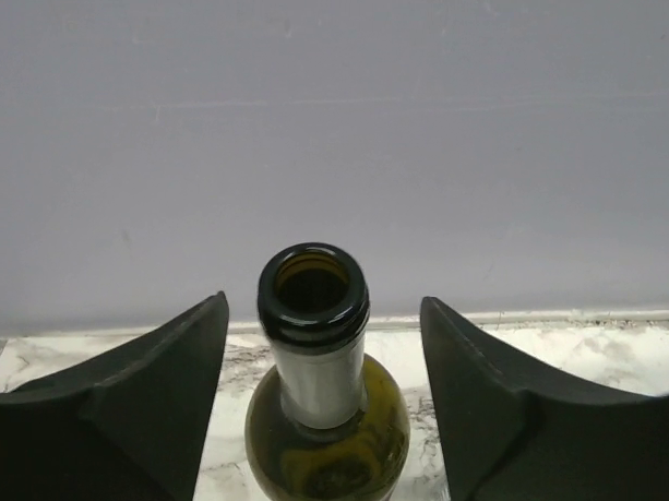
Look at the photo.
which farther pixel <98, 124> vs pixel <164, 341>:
pixel <98, 124>
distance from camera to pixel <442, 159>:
28.7 cm
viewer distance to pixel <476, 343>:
9.9 cm
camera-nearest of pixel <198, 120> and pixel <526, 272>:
pixel <198, 120>
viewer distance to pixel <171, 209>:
31.7 cm
